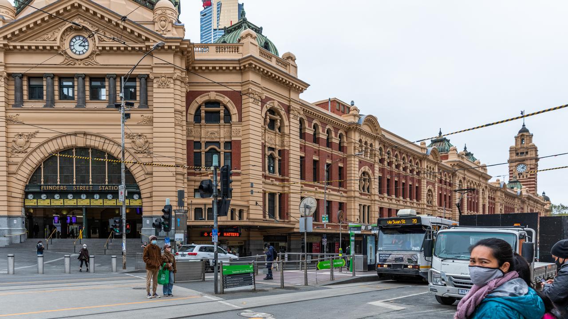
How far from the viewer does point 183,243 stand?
30.1 meters

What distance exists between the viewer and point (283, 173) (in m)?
42.1

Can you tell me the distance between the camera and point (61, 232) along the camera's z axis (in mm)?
40562

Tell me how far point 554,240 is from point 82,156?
29.8 m

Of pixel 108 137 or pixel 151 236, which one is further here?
pixel 108 137

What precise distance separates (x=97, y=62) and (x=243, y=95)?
10.8m

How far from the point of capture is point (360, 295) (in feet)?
53.1

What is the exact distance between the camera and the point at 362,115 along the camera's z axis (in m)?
53.1

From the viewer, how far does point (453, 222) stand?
23.5 m

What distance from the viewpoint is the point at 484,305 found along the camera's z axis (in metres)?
3.47

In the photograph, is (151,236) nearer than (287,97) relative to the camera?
Yes

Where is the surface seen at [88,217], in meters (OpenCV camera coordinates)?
(-17.57, 5.26, 44.31)

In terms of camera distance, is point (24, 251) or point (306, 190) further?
point (306, 190)

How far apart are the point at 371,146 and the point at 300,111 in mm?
14002

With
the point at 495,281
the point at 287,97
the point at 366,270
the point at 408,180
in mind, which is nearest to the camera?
the point at 495,281

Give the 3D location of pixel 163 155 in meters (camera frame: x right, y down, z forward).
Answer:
(-8.54, -0.30, 34.75)

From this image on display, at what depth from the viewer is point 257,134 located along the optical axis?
38.2 m

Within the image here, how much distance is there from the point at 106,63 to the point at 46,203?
35.5 ft

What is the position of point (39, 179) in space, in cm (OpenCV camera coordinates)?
(-1742, 141, 3506)

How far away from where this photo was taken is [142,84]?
35.4 metres

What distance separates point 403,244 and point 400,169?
41817 mm

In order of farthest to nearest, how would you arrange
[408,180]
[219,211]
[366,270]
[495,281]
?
[408,180] → [366,270] → [219,211] → [495,281]

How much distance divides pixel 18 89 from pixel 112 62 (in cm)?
682
